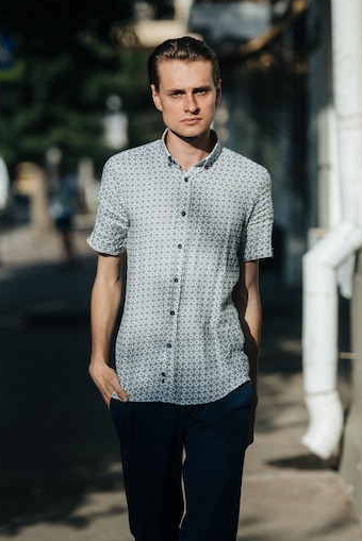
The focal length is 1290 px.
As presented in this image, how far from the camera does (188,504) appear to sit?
3589 mm

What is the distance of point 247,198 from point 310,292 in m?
2.74

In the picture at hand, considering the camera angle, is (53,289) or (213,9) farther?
(213,9)

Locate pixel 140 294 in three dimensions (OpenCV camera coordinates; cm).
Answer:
(-11, 7, 355)

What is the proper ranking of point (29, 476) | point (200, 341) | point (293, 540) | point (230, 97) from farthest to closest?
point (230, 97)
point (29, 476)
point (293, 540)
point (200, 341)

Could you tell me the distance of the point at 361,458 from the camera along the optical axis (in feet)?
19.1

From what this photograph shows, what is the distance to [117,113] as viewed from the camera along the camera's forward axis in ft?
119

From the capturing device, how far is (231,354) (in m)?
3.56

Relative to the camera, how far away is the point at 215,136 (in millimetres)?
3664

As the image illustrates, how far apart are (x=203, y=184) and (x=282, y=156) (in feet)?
50.3

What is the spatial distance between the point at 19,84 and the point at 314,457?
78.6ft

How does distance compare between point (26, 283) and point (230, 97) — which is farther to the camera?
point (230, 97)

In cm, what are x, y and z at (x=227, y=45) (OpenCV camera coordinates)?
(79, -383, 2186)

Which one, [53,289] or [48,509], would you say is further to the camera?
[53,289]

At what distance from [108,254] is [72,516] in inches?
102

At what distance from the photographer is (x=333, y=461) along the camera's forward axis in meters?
6.65

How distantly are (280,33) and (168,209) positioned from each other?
474 inches

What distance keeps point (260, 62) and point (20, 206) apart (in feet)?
149

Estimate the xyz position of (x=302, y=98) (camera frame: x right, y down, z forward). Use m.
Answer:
(1.61, -2.28, 17.03)

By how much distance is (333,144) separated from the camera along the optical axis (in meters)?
7.83

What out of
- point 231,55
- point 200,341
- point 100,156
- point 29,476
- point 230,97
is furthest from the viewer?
point 100,156

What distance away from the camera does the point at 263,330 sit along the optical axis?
40.7 feet

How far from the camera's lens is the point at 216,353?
11.6 ft
